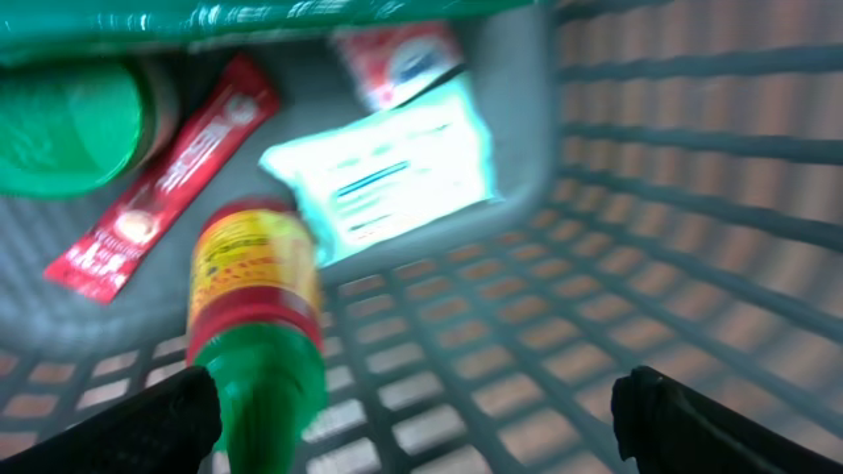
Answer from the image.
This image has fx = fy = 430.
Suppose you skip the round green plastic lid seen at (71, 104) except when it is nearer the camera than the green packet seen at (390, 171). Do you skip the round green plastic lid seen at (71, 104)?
No

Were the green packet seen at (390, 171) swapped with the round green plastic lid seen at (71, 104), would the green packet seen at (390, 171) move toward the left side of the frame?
Yes

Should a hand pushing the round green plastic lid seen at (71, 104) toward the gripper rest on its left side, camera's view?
Yes

